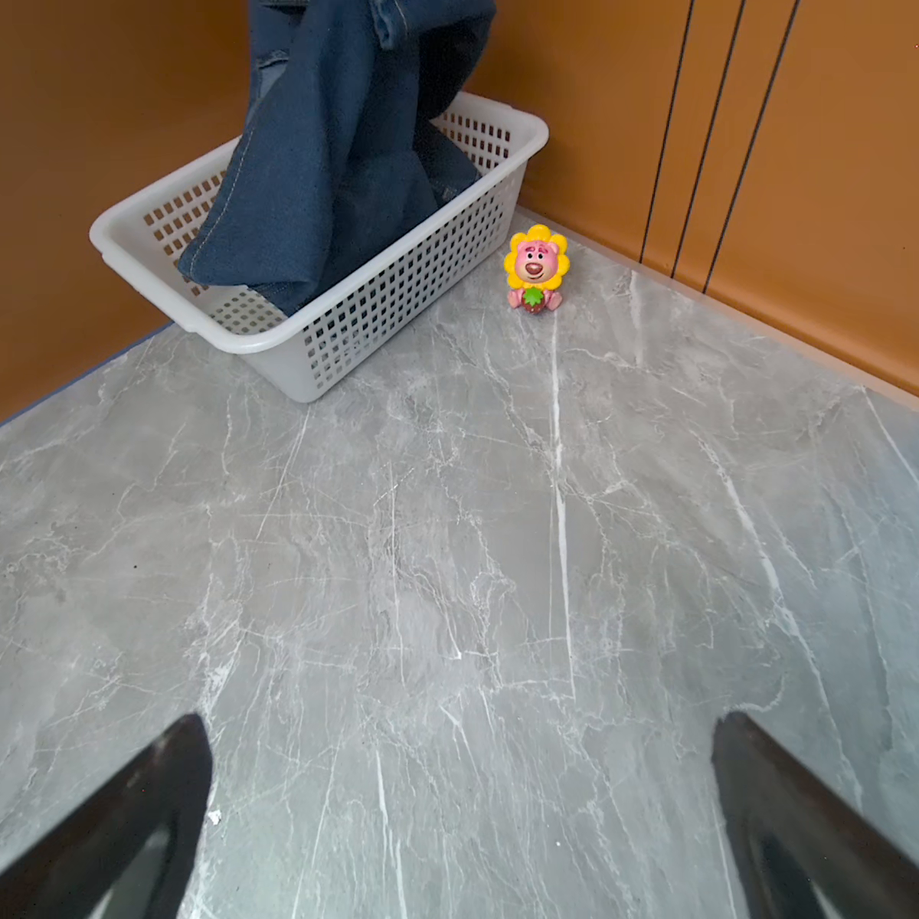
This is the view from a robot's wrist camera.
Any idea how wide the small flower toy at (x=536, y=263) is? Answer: ~5.5 cm
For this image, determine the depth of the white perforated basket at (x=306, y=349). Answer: ~37.9 cm
